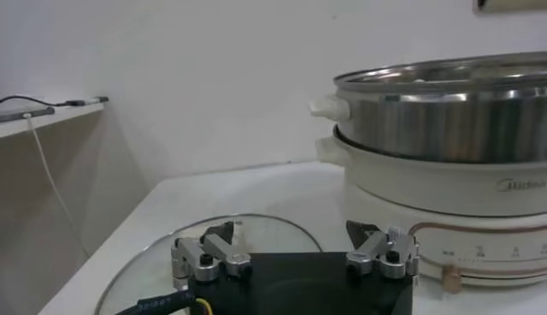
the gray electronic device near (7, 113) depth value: 48 cm
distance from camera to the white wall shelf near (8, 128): 43 cm
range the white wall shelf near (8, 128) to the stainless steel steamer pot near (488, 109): 63 cm
